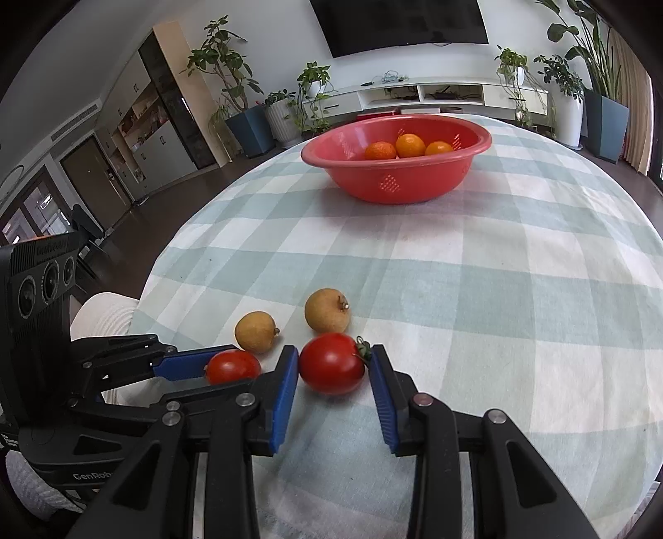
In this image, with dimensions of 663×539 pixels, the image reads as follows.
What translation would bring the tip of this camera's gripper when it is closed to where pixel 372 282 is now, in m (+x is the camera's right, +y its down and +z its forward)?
(0.027, -0.041, 0.046)

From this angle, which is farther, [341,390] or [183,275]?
[183,275]

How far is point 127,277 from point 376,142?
2.341 meters

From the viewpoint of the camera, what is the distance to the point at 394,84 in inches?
56.71

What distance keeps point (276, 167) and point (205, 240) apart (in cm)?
18.4

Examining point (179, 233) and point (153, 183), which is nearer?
point (179, 233)

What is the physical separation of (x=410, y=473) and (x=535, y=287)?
137 millimetres

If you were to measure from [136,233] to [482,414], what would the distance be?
3568mm

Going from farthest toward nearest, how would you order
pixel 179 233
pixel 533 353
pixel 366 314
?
pixel 179 233
pixel 366 314
pixel 533 353

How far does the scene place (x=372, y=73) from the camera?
1.599 meters

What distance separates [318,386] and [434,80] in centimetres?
219.6

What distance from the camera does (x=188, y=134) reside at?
8.027ft

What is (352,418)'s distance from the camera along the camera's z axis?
11.8 cm

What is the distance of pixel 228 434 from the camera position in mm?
61

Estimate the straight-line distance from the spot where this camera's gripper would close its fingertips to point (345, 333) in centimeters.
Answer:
2.8

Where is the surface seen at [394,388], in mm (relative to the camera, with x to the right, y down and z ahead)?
(23, 37, 86)

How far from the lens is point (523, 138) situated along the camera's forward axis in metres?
0.275

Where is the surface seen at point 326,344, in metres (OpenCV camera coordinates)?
(-0.003, 0.026, 0.116)

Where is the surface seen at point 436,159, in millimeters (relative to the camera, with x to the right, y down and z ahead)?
(72, -90, 151)

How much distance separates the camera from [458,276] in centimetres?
15.6

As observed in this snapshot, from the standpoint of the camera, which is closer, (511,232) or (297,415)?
(297,415)

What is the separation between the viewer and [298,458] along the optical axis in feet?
0.352

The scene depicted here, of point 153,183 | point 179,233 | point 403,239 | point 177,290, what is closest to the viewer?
point 403,239

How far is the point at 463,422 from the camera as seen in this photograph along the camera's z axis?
0.225 feet

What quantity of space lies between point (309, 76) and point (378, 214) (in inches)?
87.61

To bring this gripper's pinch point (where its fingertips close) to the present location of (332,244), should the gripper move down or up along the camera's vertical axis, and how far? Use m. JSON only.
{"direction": "up", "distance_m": 0.074}

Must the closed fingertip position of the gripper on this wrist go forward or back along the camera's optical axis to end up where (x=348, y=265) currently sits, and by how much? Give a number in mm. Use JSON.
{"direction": "forward", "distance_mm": 65}
